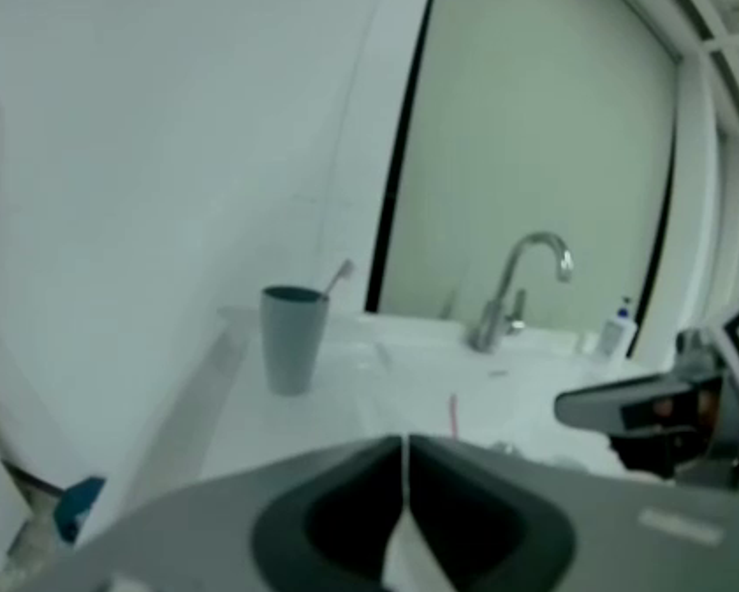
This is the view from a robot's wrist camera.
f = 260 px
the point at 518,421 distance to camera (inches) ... 18.6
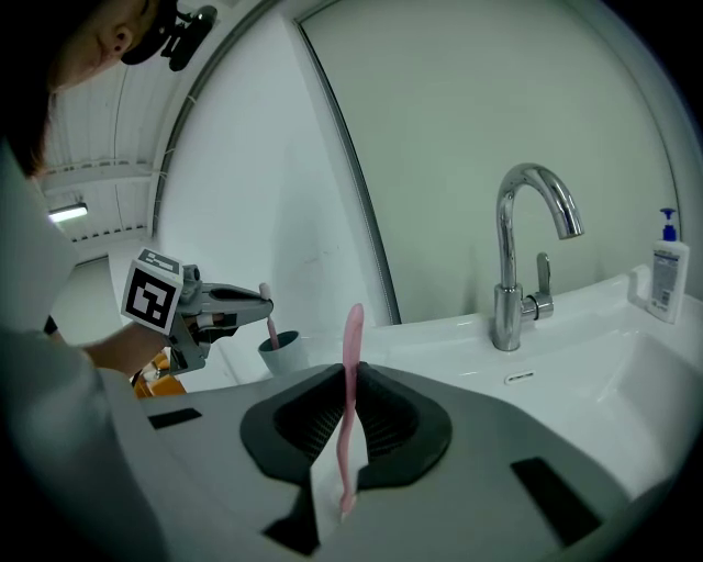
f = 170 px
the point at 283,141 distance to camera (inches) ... 14.0
